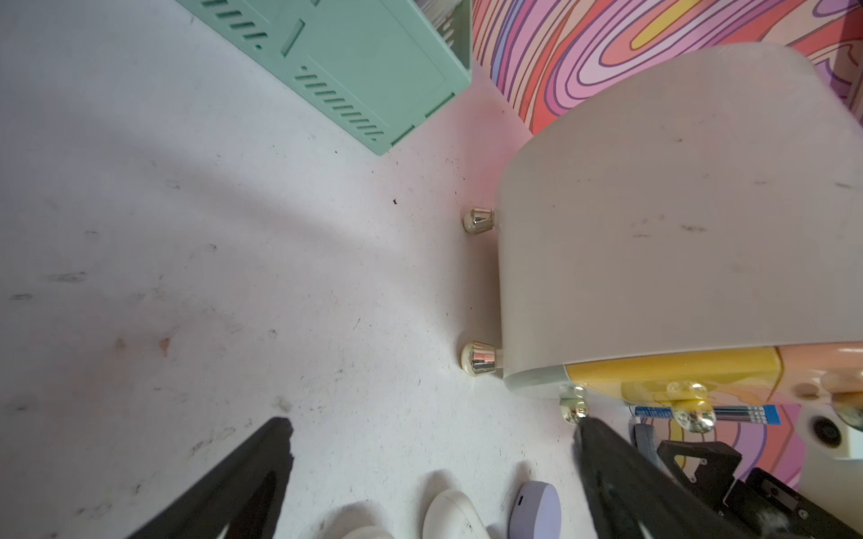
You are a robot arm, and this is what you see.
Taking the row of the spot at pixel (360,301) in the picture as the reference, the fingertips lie below it.
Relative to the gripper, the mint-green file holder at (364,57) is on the left.
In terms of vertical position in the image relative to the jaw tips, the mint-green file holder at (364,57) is further up.
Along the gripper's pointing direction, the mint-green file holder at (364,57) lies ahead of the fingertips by 0.14 meters.
